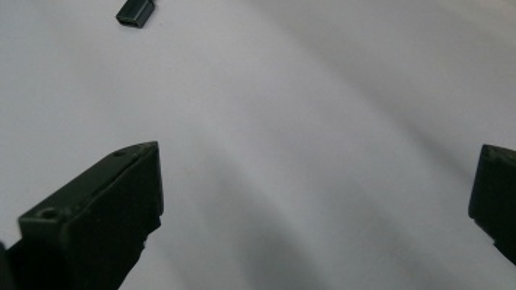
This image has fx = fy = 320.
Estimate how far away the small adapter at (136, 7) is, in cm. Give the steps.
True span ≈ 1.5 cm
Edges: (127, 1), (148, 15)
Apparent span = √((148 - 127)² + (15 - 1)²) = 25 px
Depth = focal length · true span / apparent span = 320 · 1.5 / 25 = 19.2 cm
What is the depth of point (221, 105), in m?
0.156
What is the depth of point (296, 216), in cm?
12.9
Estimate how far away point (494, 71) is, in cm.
15.7
